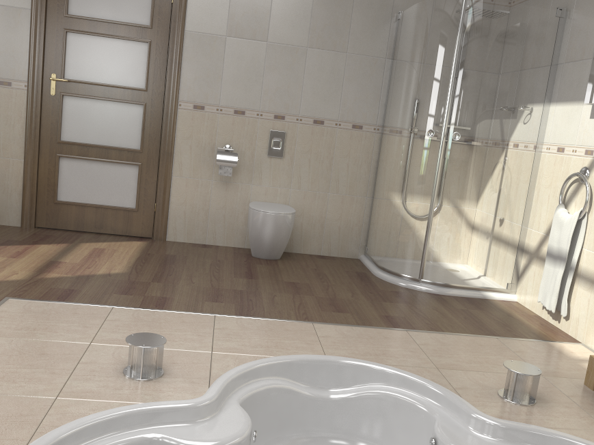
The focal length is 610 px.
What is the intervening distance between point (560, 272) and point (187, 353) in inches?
86.2

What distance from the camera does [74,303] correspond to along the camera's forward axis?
297 centimetres

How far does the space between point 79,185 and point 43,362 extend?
2525 mm

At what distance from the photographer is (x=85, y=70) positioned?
14.5 feet

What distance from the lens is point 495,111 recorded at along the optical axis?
388 centimetres

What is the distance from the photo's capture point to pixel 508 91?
12.7 feet

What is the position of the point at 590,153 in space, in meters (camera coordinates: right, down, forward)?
(1.66, -0.39, 3.42)

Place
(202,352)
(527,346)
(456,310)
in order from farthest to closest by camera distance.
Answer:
(456,310) → (527,346) → (202,352)

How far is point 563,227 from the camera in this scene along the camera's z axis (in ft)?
11.5

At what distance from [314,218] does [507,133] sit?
1.58 meters

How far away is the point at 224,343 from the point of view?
2.68 metres

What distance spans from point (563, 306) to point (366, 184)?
1804 millimetres

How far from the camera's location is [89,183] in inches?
180

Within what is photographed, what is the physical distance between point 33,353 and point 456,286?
2699 millimetres

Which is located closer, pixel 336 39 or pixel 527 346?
pixel 527 346

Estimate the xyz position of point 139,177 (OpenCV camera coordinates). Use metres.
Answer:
(-1.19, -0.34, 4.58)

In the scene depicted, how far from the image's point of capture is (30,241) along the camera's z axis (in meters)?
4.11

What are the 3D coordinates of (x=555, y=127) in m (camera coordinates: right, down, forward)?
(1.63, -0.60, 3.83)

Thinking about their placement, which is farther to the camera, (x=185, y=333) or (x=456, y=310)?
(x=456, y=310)

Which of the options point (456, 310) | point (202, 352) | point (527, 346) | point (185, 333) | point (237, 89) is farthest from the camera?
point (237, 89)

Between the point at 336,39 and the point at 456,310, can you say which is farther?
the point at 336,39

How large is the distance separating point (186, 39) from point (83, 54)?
75cm

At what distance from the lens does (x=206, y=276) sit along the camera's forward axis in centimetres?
378
